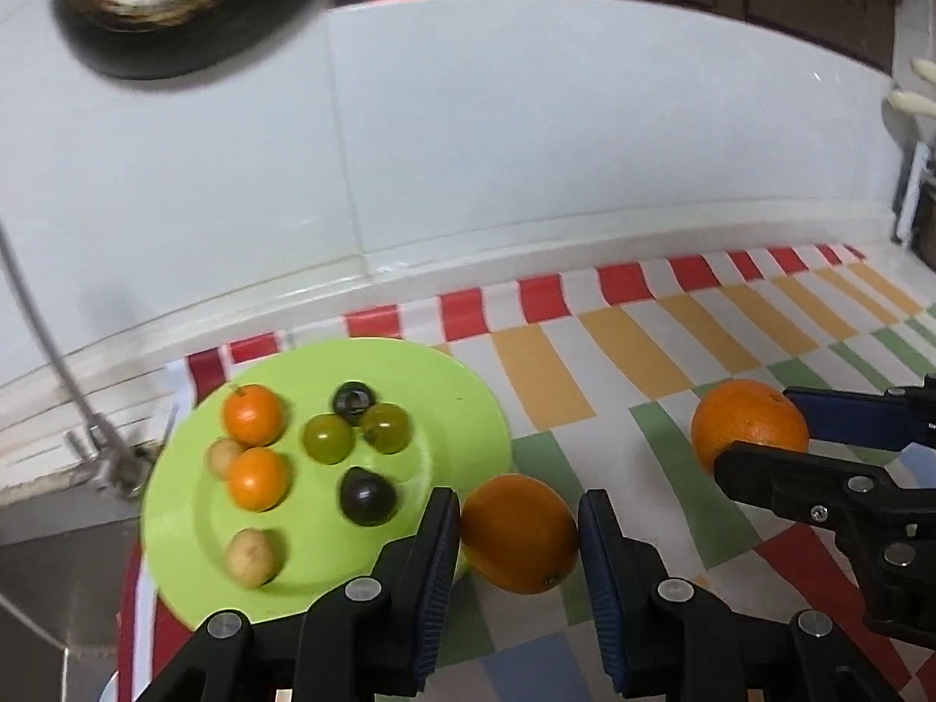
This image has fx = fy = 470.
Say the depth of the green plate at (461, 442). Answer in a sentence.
The camera sees the green plate at (461, 442) at a depth of 24.9cm.

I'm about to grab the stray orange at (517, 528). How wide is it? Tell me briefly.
The stray orange at (517, 528) is approximately 3.3cm in width.

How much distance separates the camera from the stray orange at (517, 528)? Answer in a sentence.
The distance between the camera and the stray orange at (517, 528) comes out to 11.2cm.

